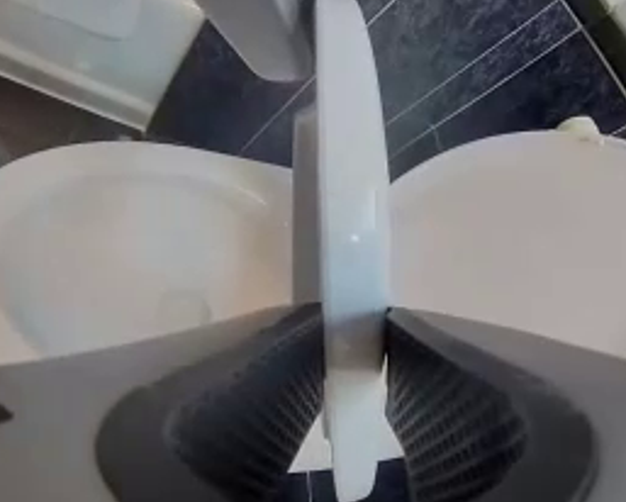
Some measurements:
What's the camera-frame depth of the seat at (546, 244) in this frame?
It's about 384 mm away.
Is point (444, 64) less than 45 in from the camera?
yep
